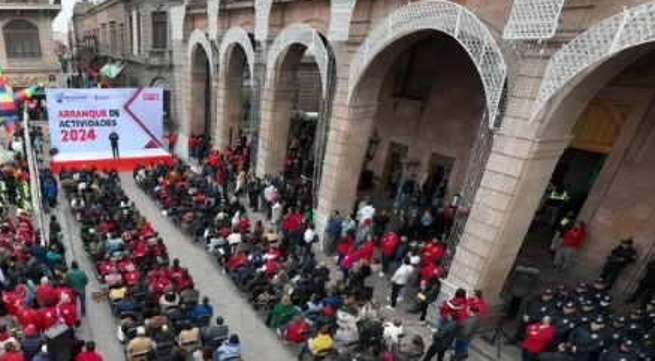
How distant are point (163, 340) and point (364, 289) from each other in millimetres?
5470

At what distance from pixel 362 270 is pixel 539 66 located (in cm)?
520

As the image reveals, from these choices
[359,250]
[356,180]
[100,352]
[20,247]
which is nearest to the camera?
[100,352]

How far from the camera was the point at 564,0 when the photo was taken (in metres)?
10.4

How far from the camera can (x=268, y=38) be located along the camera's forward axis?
726 inches

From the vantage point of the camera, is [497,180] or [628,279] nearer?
[497,180]

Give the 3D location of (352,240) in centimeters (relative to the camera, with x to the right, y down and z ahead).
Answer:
(38, 186, 1452)

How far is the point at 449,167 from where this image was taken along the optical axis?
19233mm

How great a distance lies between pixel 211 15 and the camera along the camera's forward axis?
71.5 feet

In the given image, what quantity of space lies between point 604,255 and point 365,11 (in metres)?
9.39

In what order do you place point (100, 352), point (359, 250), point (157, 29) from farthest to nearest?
point (157, 29), point (359, 250), point (100, 352)

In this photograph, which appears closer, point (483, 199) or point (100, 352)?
point (100, 352)

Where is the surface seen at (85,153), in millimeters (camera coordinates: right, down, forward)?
(-8488, -1052, 14415)

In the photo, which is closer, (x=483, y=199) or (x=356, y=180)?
(x=483, y=199)

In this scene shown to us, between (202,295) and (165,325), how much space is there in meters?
3.37

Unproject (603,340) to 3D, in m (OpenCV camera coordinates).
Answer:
(4.79, 3.22, 10.89)

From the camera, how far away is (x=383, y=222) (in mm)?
16232

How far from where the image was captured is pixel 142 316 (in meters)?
9.15

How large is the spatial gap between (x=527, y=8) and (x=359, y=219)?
693cm

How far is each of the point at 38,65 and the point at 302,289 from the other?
82.2 ft

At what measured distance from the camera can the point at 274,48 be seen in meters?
18.1

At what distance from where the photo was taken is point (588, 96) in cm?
1116

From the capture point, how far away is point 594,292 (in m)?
12.4
